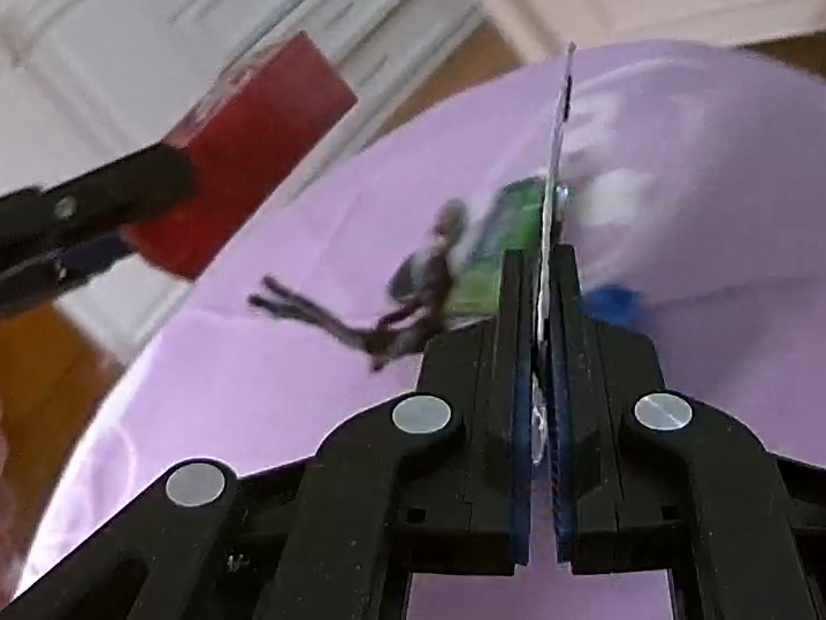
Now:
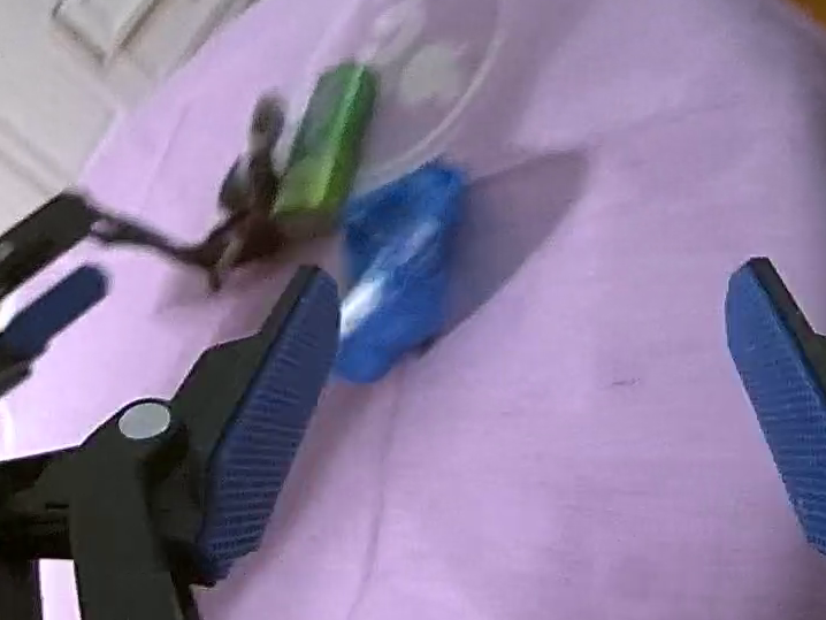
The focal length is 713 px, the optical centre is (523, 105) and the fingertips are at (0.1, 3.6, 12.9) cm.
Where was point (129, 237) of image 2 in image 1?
[297, 313]
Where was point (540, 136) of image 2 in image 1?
[713, 271]
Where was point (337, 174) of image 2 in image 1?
[516, 281]
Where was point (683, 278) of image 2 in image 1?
out of view
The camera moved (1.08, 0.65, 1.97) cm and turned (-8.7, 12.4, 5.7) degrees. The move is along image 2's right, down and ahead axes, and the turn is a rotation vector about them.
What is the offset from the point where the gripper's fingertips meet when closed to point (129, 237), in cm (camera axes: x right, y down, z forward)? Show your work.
Same point in image 1: (297, 313)
Lens distortion: too large to triangulate
Depth ≈ 24.1 cm
Right of the camera ≈ -15.2 cm
Down from the camera ≈ 5.1 cm
From the fingertips = (right, down, depth) - fingertips = (-15.2, 5.1, 24.1) - (0.1, 3.6, 12.9) = (-15.3, 1.5, 11.2) cm
Is that point where the fingertips would close? no
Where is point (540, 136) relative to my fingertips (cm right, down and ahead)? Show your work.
Same point in image 1: (713, 271)
Lens distortion: too large to triangulate
Depth ≈ 22.9 cm
Right of the camera = (x - centre x) * depth / focal length = (540 - 523) * 22.9 / 713 = 0.5 cm
Down from the camera = (y - centre y) * depth / focal length = (136 - 105) * 22.9 / 713 = 1.0 cm
From the fingertips = (right, down, depth) - fingertips = (0.5, 1.0, 22.9) - (0.1, 3.6, 12.9) = (0.4, -2.6, 10.0) cm
Is that point where the fingertips would close? no
